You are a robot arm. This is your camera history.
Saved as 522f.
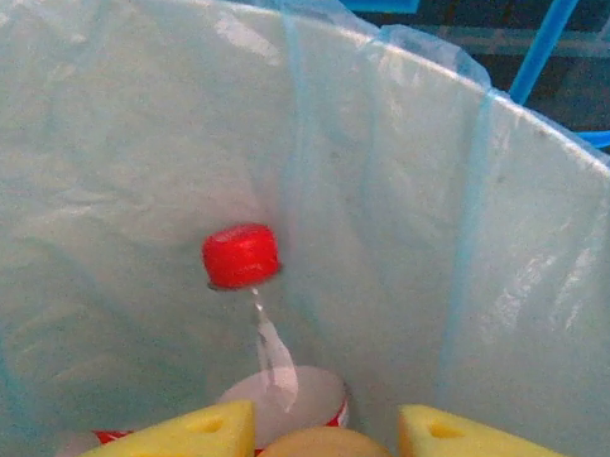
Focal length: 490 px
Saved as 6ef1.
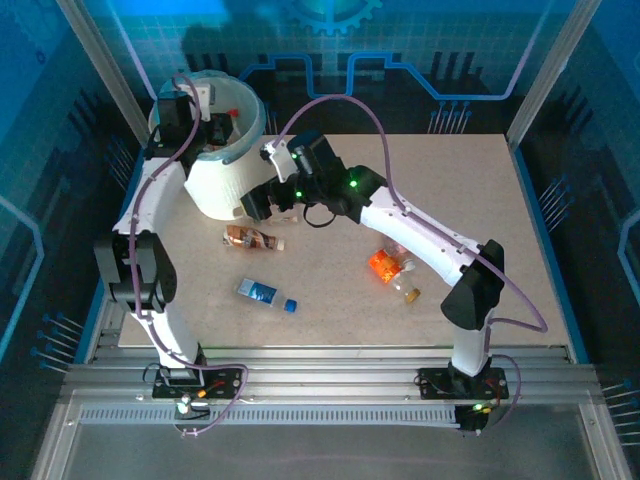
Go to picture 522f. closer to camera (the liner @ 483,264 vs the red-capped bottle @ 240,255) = liner
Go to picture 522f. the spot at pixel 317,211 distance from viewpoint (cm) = 18.7
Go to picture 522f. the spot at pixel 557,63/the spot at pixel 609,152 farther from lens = spot at pixel 609,152
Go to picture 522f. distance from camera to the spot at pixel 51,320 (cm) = 21.2
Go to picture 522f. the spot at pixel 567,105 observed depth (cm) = 35.9
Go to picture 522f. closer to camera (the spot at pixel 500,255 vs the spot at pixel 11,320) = spot at pixel 500,255
